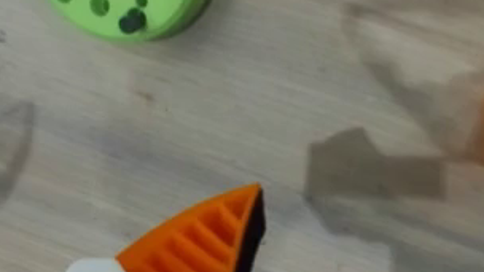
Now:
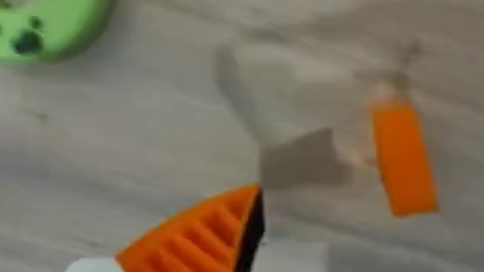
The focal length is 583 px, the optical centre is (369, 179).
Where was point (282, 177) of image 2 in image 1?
[382, 173]
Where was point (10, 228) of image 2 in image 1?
[116, 205]
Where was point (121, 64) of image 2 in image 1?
[224, 45]
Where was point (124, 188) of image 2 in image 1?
[223, 173]
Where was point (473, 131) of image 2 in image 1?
out of view
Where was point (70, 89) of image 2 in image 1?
[175, 70]
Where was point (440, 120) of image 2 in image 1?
out of view
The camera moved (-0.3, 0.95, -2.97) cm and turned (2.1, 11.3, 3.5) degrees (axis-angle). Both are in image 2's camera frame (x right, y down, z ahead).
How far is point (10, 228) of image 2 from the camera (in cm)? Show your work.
In image 1: (116, 205)
Lens distortion: small
With the camera's turn undone = (116, 205) rotated by (-2.1, -11.3, -3.5) degrees = (-33, 252)
Disparity in x = -33 - 10 = -43 px
Pixels from centre = -33 - 369 = -402 px
Depth = (focal length * move right - pixels from centre * move ahead) / disparity = (583 * (-0.3) - (-402) * (-2.97)) / (-43) = (-174.9 - 1193.94) / (-43) = -1368.84 / (-43) = 31.8 cm
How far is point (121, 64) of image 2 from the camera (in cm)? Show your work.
In image 1: (224, 45)
Lens distortion: small
With the camera's turn undone = (224, 45) rotated by (-2.1, -11.3, -3.5) degrees = (88, 72)
Disparity in x = 88 - 121 = -33 px
Pixels from centre = 88 - 369 = -281 px
Depth = (focal length * move right - pixels from centre * move ahead) / disparity = (583 * (-0.3) - (-281) * (-2.97)) / (-33) = (-174.9 - 834.57) / (-33) = -1009.47 / (-33) = 30.6 cm
